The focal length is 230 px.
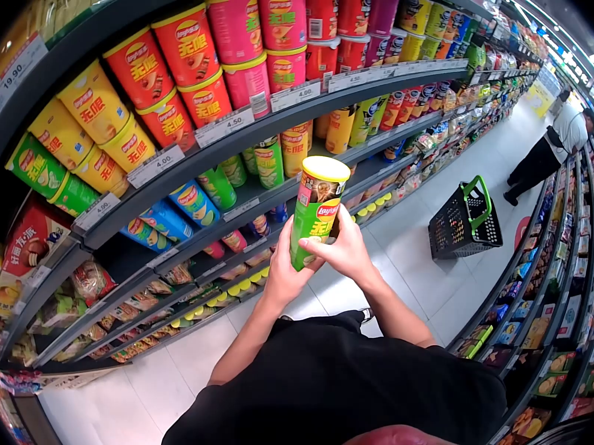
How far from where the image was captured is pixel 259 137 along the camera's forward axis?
16.02 inches

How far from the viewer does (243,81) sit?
28.6 centimetres

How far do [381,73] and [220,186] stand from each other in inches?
17.95

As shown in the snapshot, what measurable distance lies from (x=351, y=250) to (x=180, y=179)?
32.1 cm

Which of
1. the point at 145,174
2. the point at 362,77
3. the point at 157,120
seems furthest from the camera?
the point at 362,77

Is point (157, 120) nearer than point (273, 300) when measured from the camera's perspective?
Yes

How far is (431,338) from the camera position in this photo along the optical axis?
361mm

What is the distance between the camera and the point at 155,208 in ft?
1.292

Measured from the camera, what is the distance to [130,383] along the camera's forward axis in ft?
3.447

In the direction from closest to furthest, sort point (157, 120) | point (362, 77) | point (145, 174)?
point (157, 120) → point (145, 174) → point (362, 77)

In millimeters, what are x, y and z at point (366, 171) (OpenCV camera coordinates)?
(310, -232, 975)

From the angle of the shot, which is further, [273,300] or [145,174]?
[273,300]

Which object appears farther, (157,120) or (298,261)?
(298,261)

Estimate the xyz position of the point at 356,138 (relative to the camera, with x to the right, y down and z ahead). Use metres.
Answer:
(0.181, -0.257, 0.643)

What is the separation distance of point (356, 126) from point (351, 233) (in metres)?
0.372

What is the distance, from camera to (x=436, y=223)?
148.6 centimetres

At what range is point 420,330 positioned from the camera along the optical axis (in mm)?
362

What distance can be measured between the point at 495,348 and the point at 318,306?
4.353ft

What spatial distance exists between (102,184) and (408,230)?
182.4 cm

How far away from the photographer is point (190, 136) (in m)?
0.322

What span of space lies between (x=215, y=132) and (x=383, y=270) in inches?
62.28

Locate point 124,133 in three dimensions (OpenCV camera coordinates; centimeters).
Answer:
(-24.0, -12.8, 23.2)

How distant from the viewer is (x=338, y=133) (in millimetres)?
592
